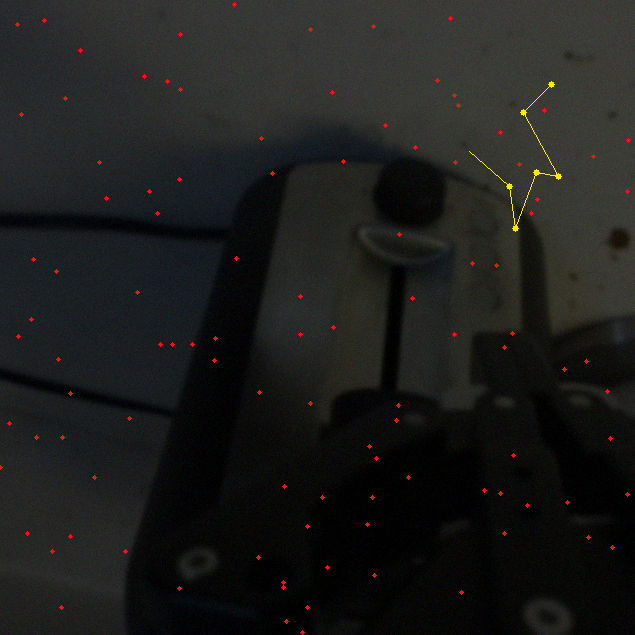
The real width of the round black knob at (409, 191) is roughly 26 mm.
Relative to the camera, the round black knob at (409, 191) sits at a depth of 238 mm.
